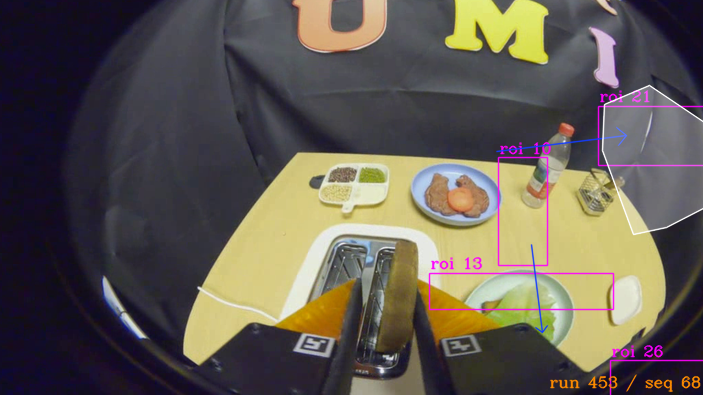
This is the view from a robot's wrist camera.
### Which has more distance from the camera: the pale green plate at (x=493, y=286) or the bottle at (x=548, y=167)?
the bottle

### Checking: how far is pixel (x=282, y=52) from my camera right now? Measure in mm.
around 515 mm

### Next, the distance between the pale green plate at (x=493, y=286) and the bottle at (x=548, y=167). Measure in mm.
around 294 mm

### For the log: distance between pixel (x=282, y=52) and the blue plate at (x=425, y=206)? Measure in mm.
around 667 mm

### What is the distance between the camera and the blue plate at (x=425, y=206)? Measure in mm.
around 436 mm

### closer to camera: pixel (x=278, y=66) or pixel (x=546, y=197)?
pixel (x=546, y=197)

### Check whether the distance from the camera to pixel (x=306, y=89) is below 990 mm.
yes

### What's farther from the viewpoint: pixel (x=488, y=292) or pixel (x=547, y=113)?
pixel (x=547, y=113)

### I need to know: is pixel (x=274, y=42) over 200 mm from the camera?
yes

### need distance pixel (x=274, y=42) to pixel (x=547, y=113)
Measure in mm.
around 946 mm

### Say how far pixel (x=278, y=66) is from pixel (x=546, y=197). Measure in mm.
around 856 mm

